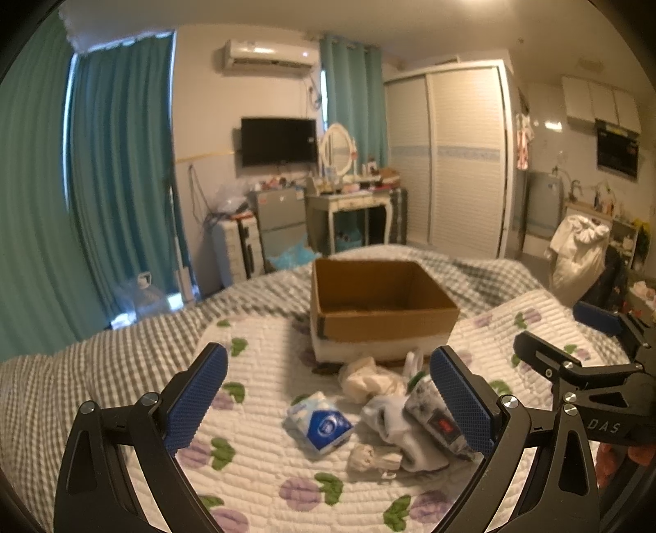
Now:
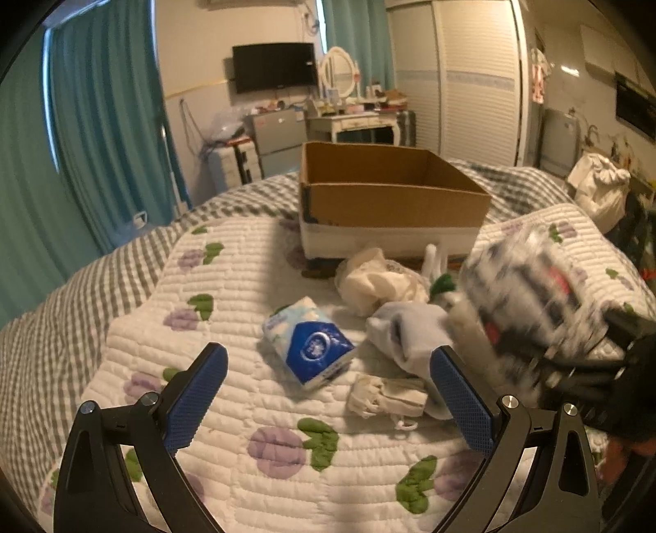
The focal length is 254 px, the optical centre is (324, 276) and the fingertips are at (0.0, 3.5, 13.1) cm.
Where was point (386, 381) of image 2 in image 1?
[374, 448]
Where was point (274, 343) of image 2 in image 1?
[297, 424]
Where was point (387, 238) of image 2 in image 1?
[378, 347]
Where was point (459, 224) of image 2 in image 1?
[434, 333]
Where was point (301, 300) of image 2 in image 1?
[315, 394]
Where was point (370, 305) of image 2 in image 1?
[364, 397]
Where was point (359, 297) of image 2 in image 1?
[356, 391]
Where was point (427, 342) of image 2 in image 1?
[401, 426]
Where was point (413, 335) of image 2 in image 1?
[392, 421]
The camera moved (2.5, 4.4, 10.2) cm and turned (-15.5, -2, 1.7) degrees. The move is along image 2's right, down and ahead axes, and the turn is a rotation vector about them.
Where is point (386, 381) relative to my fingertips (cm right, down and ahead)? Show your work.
In image 1: (374, 448)
Lens distortion: too large to triangulate
Depth by eye ≈ 17.4 cm
Right of the camera ≈ 4.6 cm
Down from the camera ≈ 7.8 cm
Offset = (right, down, depth) - fingertips = (4.6, 7.8, 17.4) - (0.0, 3.5, 13.1) = (4.6, 4.3, 4.3) cm
Between the fingers? no
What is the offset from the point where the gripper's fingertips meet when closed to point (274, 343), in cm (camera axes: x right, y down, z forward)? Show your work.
In image 1: (297, 424)
Lens distortion: large, but it has little effect on this depth
With the camera's turn undone = (297, 424) rotated by (15.5, 2, -1.7) degrees = (311, 343)
Disparity in x = 311 - 274 = 37 px
Pixels from centre = 311 - 324 = -13 px
Depth = (focal length × move right - pixels from centre × move ahead) / disparity = (254 × 2.5 - (-13) × 10.2) / 37 = (635 - (-132.6)) / 37 = 767.6 / 37 = 20.7 cm
Right of the camera ≈ -4.3 cm
Down from the camera ≈ 5.7 cm
Offset = (right, down, depth) - fingertips = (-4.3, 5.7, 20.7) - (0.0, 3.5, 13.1) = (-4.3, 2.2, 7.6) cm
Between the fingers? no
